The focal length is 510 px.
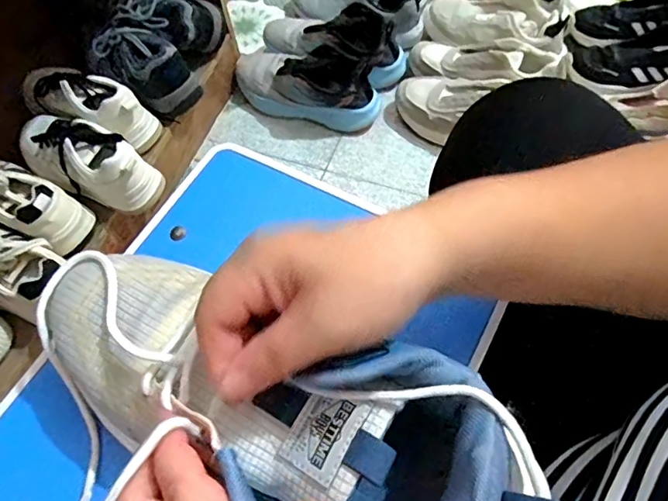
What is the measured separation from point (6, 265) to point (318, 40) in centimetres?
65.1

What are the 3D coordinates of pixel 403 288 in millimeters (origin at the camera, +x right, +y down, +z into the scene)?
(28, 15, 204)

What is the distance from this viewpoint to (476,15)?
968 mm

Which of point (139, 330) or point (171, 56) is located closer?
point (139, 330)

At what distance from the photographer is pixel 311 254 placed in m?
0.203

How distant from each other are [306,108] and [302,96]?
2.4 cm

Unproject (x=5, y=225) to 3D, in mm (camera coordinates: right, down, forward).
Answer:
(-449, -34, 694)

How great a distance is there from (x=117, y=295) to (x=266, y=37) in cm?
87.5

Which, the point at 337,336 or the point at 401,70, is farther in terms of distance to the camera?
the point at 401,70

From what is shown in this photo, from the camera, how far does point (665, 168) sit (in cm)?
25.0

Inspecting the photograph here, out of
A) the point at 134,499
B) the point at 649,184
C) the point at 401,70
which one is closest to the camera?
the point at 134,499

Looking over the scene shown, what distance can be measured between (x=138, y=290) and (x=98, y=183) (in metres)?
0.519

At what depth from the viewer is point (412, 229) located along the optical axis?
0.209 m

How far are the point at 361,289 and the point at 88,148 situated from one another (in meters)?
0.654

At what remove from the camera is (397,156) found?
91.6 cm

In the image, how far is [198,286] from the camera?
27.5 cm

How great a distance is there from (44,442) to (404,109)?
77.5 cm

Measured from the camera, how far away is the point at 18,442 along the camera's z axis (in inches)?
11.75

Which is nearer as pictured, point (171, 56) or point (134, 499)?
point (134, 499)

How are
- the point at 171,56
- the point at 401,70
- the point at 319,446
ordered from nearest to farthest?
the point at 319,446, the point at 171,56, the point at 401,70

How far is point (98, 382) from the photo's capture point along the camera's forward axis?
10.09 inches

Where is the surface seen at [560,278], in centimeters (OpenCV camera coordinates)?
(10.9, 1.4, 24.5)

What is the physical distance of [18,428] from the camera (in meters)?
0.301
